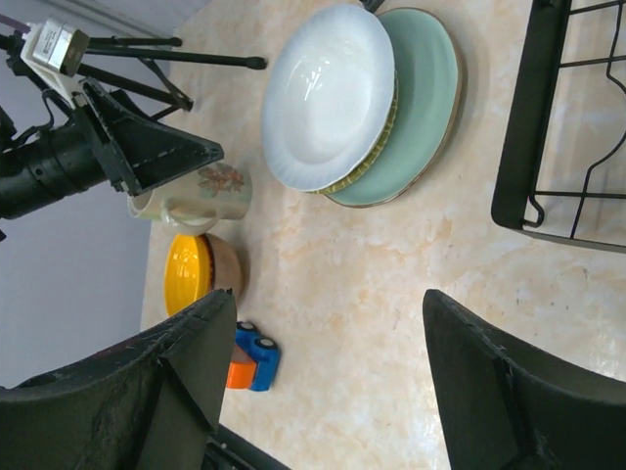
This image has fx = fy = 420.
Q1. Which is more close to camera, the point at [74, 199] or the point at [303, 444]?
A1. point at [303, 444]

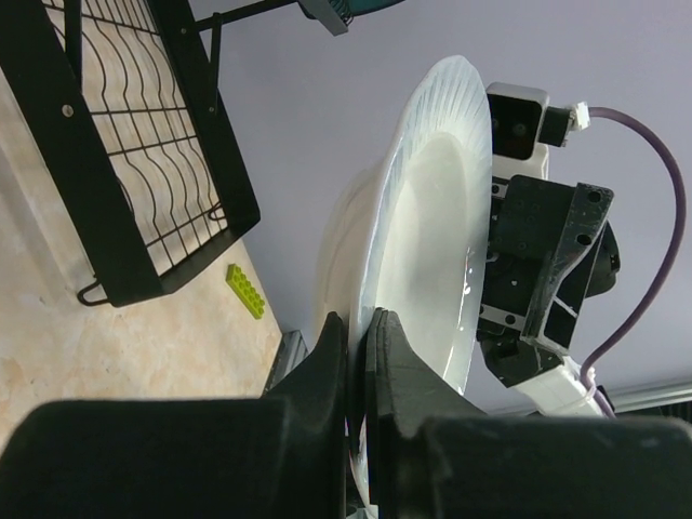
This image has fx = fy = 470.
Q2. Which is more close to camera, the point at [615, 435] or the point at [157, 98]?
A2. point at [615, 435]

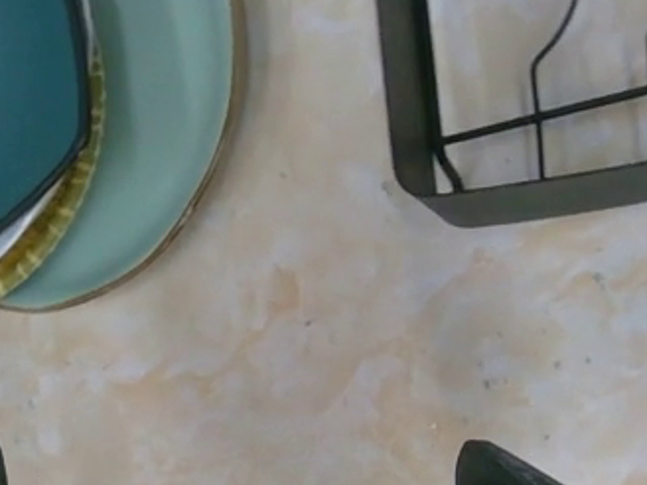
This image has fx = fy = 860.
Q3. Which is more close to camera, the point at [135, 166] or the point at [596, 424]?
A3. point at [596, 424]

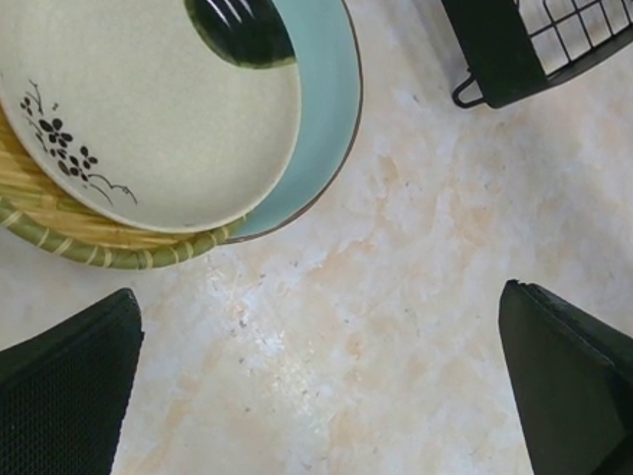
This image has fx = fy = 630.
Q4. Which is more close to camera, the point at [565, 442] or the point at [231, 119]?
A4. point at [565, 442]

